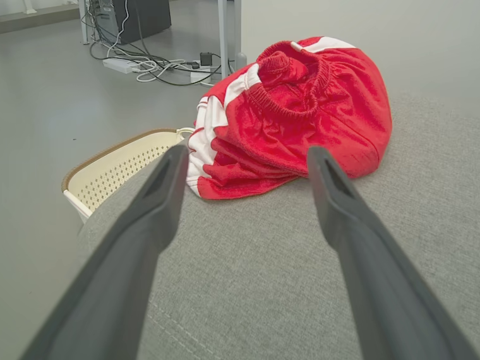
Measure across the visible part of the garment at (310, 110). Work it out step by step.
Actual size ≈ 19.8 cm
Opposite edges: (194, 130), (387, 97)
Size in the image = √((387 − 194)² + (130 − 97)²) = 196 px
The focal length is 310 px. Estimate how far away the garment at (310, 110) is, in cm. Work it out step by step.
Distance = focal length × actual size ÷ size in the image = 310 × 19.8 ÷ 196 = 31.3 cm
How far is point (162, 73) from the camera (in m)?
1.59
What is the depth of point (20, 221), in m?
0.82
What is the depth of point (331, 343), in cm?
19.2
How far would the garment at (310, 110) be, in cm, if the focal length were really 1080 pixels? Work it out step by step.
Distance = focal length × actual size ÷ size in the image = 1080 × 19.8 ÷ 196 = 109.1 cm
